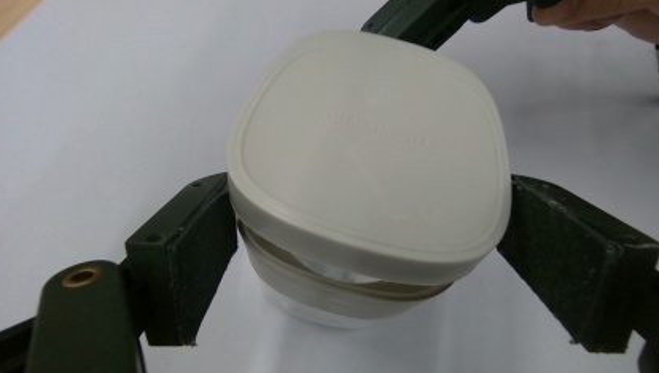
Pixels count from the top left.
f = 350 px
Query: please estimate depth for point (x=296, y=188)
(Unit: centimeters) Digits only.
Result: 7.5
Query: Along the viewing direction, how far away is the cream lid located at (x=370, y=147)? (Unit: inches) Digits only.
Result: 3.2
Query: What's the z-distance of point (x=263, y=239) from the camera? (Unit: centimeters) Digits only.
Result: 8.4
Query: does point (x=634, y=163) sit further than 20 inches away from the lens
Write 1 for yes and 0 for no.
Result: 0
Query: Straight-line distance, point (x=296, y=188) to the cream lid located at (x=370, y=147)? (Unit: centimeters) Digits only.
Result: 2.1
